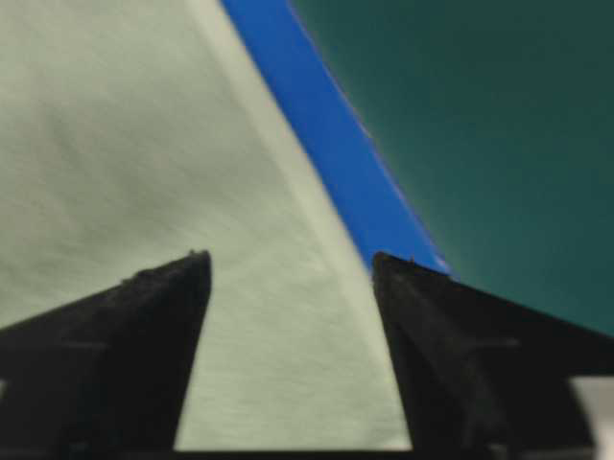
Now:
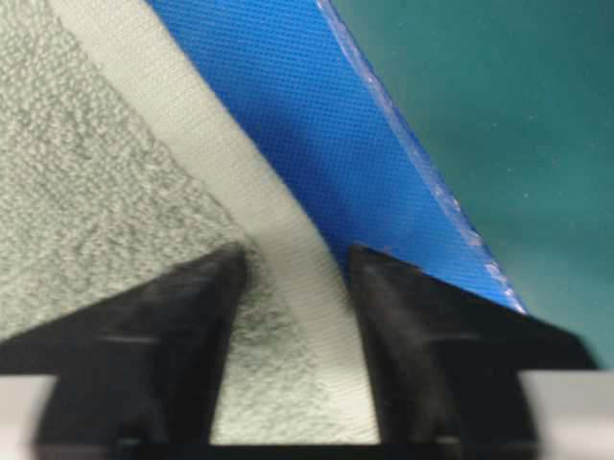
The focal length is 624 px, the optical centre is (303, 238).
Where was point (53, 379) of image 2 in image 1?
on the gripper
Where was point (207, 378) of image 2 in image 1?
on the gripper
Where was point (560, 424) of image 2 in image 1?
on the gripper
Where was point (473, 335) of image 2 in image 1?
on the gripper
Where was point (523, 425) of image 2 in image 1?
on the gripper
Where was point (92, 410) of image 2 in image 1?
on the gripper
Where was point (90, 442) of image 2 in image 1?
on the gripper
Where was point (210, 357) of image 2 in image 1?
on the gripper
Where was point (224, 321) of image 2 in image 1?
on the gripper
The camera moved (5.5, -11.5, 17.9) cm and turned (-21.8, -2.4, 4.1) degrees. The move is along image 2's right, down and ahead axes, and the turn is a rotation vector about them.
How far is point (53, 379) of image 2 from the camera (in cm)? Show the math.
Match in image 1: it moves with the camera, so can't triangulate
Estimated depth ≈ 7.9 cm
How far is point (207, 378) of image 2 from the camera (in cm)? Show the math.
Match in image 1: it moves with the camera, so can't triangulate
Estimated depth ≈ 11.9 cm
